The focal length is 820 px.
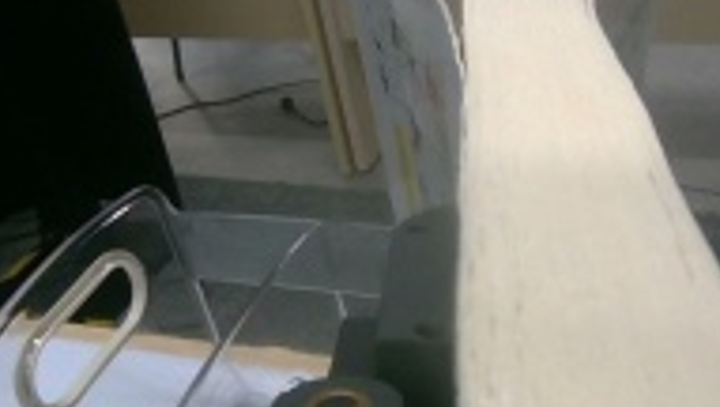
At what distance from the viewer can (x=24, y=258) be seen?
5.732 ft

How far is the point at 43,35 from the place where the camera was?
1.457m

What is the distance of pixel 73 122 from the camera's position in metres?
1.563

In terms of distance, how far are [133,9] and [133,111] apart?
438 mm

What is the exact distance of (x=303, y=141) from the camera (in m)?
2.036

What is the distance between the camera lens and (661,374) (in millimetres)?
66

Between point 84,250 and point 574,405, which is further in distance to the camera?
point 84,250

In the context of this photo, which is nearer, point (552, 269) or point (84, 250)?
point (552, 269)

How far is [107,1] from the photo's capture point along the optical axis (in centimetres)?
137.9

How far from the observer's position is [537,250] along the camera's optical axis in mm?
80

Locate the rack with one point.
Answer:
(92, 329)

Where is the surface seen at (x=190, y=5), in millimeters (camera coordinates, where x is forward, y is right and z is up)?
(1798, -353, 419)

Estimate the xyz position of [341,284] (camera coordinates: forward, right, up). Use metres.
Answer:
(0.373, -0.007, -0.037)

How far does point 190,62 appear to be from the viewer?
2.563 meters

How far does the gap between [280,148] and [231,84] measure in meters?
0.434

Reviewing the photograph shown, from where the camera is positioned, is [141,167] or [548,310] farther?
[141,167]
